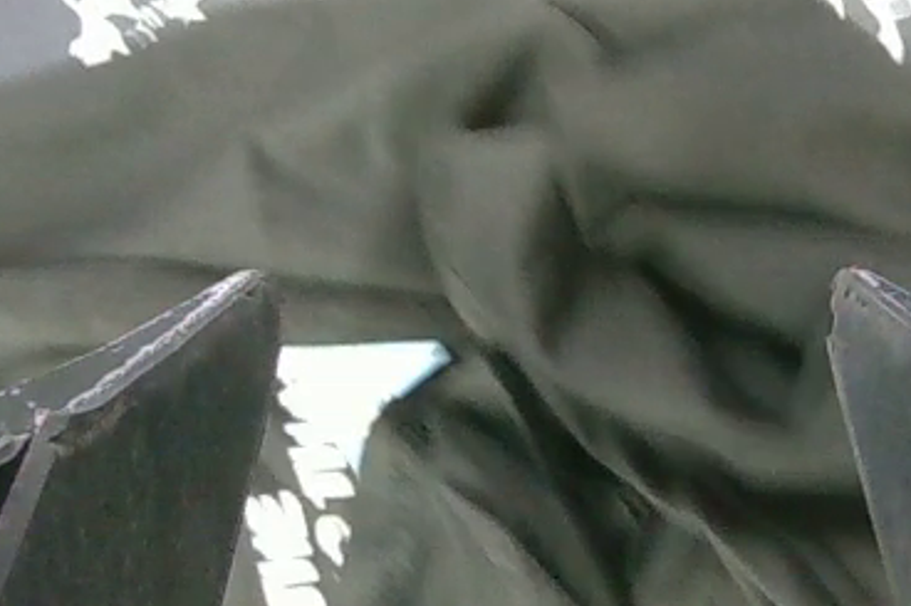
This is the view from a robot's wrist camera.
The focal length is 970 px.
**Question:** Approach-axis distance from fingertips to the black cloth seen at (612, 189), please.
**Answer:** around 7.0cm

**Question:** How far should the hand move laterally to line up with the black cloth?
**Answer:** 1.5cm right

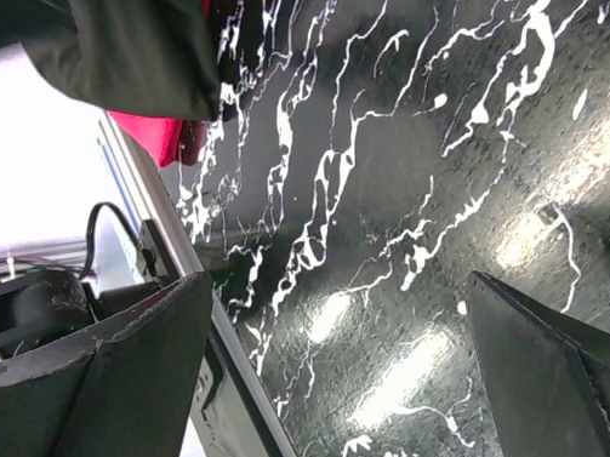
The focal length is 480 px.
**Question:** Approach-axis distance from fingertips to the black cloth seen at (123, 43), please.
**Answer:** around 22.6cm

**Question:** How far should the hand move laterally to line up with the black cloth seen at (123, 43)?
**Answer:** 15.1cm left

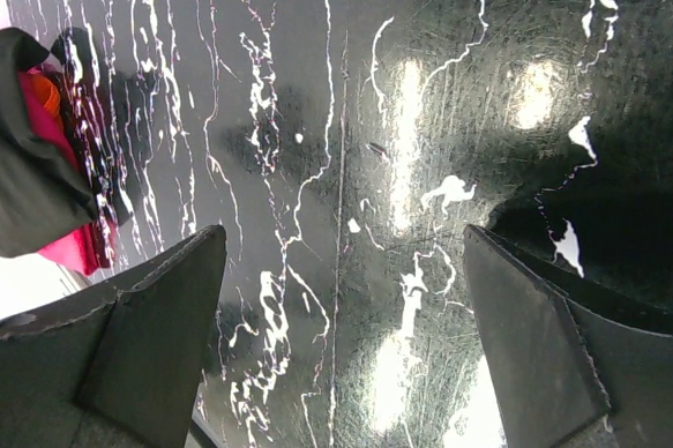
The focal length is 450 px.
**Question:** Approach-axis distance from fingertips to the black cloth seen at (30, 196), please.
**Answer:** around 19.5cm

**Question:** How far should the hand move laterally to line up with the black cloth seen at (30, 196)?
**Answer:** 31.6cm left

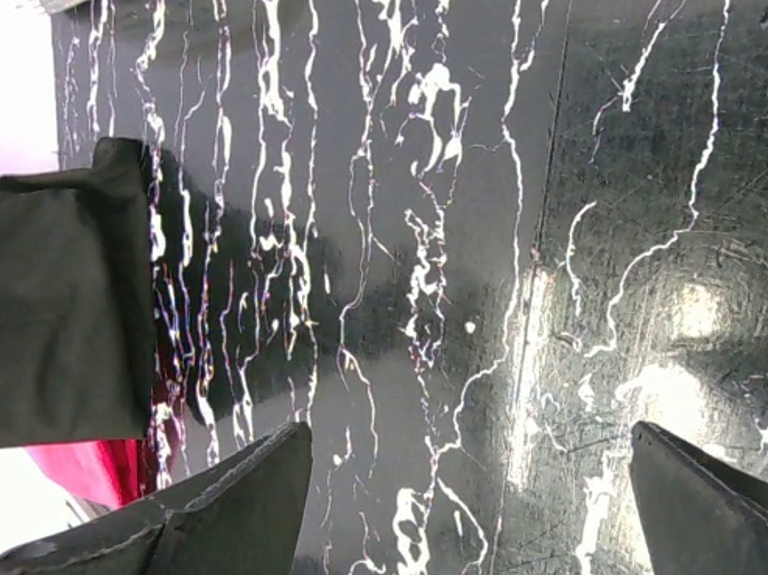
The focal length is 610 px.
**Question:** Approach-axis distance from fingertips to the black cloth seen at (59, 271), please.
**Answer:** around 23.9cm

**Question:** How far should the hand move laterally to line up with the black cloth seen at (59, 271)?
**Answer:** 28.9cm left

